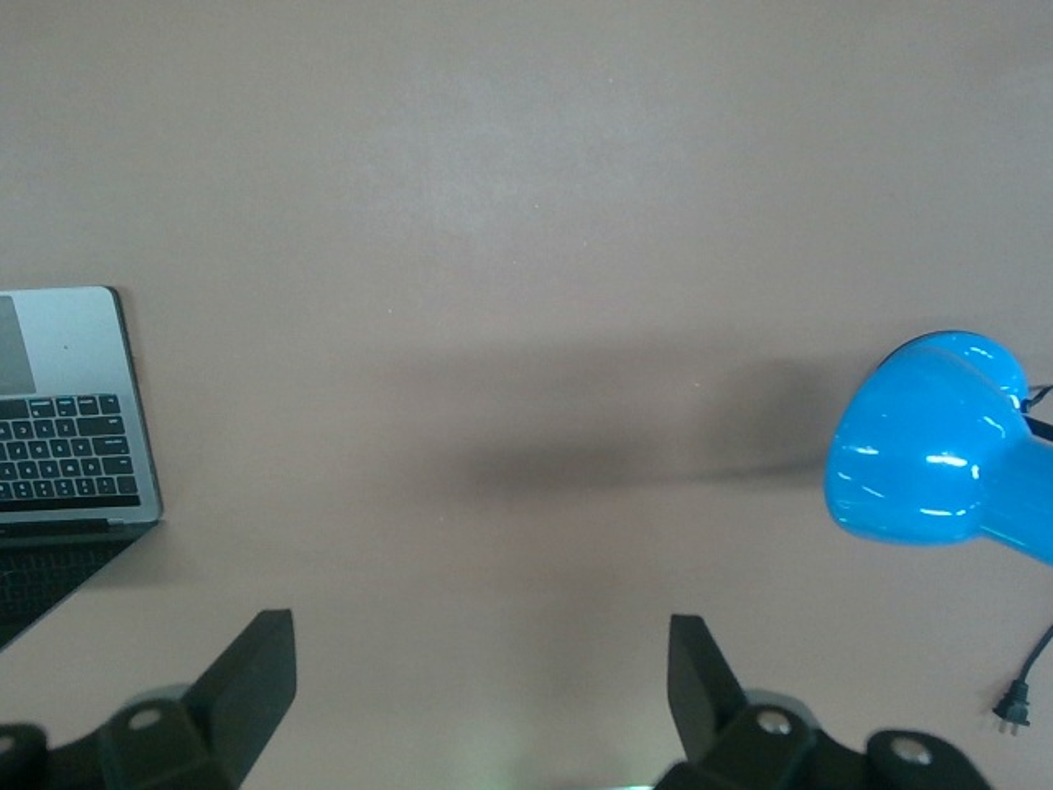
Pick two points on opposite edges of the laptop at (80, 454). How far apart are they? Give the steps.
Actual span ≈ 23.8 cm
Edges: (80, 288), (80, 583)
Span in pixels = 583 − 288 = 295 px
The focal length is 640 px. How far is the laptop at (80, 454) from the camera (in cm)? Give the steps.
Distance from the camera = focal length × actual span / span in pixels = 640 × 23.8 / 295 = 51.6 cm
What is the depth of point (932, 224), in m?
0.518
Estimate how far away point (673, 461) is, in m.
0.567
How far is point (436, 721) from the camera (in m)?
0.633
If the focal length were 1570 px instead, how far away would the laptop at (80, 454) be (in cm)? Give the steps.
Distance from the camera = focal length × actual span / span in pixels = 1570 × 23.8 / 295 = 126.7 cm
